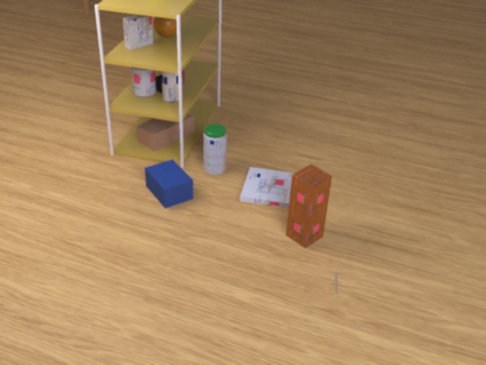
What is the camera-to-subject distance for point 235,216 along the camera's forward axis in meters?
1.66

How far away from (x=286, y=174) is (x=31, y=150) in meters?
0.81

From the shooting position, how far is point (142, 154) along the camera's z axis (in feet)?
6.16

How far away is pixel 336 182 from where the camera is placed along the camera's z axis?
1.81m

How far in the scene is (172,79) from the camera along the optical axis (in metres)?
1.79

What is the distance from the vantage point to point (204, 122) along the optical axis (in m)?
2.06

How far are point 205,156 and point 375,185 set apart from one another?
52.1cm

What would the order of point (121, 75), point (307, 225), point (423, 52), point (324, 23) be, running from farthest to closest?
point (324, 23) → point (423, 52) → point (121, 75) → point (307, 225)

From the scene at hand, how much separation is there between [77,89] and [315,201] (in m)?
1.18

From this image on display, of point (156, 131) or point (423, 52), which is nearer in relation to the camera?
point (156, 131)

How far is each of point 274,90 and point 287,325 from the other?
1.18 meters

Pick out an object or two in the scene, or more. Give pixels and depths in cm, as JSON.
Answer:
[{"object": "jar", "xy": [143, 82], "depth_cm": 182.1}]

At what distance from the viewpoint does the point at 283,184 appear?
1761 mm

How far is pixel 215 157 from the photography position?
1.77 meters

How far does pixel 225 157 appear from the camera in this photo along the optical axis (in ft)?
5.90

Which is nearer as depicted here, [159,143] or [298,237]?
[298,237]

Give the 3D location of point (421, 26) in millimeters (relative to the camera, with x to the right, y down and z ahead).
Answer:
(880, -764, 2933)

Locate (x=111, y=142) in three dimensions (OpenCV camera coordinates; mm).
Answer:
(-411, -124, 1860)
